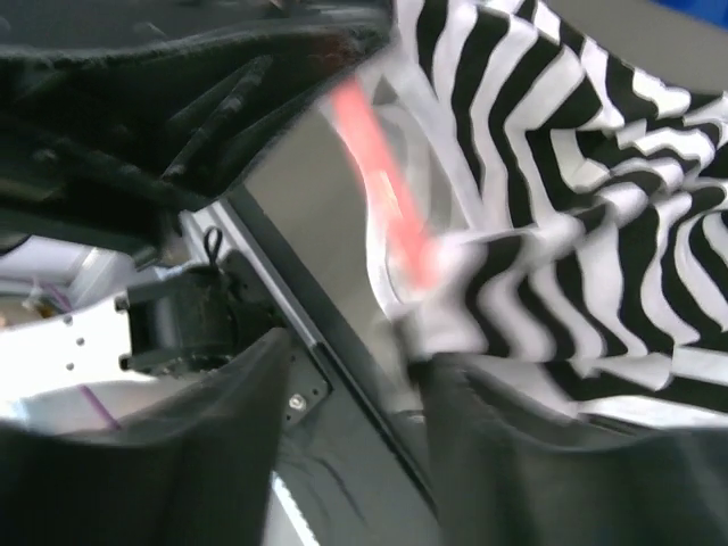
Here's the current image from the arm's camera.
pixel x=455, y=472 distance from viewpoint:
7.8 cm.
pixel x=414, y=438 depth value:
38.8 cm.
pixel x=308, y=345 to pixel x=453, y=396 dist:
35.9 cm.
pixel x=453, y=396 distance from viewpoint:
8.9 cm.
depth of pixel x=212, y=240:
52.1 cm.
pixel x=308, y=345 depth estimate:
43.8 cm.
larger camera distance pixel x=428, y=261 or pixel x=304, y=291:
Pixel x=304, y=291.
